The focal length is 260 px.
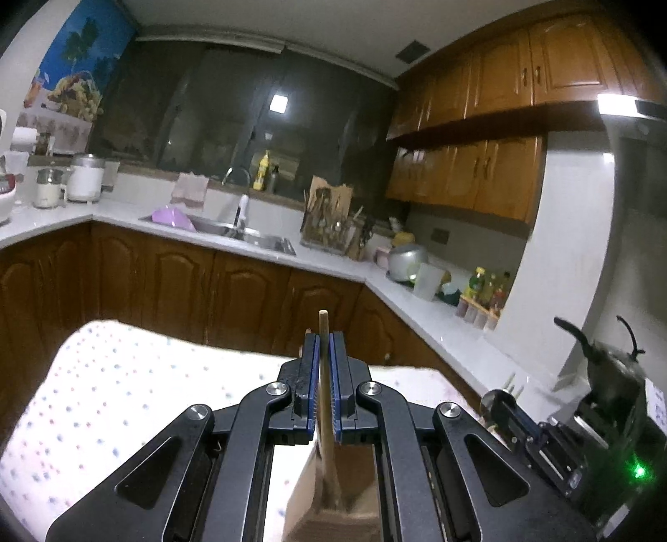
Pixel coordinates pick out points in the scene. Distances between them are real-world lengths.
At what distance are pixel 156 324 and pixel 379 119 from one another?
6.723 ft

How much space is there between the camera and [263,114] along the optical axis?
1.550 m

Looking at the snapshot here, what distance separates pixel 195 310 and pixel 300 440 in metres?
1.225

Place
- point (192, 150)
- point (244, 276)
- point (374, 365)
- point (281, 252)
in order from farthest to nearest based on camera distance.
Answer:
point (192, 150) → point (281, 252) → point (244, 276) → point (374, 365)

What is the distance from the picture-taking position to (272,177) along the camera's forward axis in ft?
5.116

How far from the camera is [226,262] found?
3.530 feet

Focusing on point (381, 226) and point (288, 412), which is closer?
point (288, 412)

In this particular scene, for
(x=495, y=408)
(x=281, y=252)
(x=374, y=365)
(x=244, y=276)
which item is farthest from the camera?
(x=281, y=252)

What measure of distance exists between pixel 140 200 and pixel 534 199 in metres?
2.118

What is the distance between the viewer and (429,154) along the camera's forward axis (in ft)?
4.524

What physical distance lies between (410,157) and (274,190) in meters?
0.959

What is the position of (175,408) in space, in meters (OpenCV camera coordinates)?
(-0.217, 0.192, 0.272)

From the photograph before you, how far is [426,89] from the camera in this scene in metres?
1.267

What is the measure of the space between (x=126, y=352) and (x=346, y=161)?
5.913ft

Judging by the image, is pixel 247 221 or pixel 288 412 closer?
pixel 288 412

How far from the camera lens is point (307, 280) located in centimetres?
120.2

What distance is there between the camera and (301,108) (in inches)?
63.29

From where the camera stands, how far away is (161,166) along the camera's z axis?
1433 mm

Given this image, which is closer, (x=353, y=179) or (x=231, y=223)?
(x=231, y=223)

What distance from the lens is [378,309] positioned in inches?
42.79

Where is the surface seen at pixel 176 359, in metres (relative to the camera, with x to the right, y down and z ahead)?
(-0.267, 0.151, 0.362)

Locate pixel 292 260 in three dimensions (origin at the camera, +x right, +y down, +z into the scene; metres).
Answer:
(-0.183, -0.049, 1.157)

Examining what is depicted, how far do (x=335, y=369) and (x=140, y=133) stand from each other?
214.4 cm
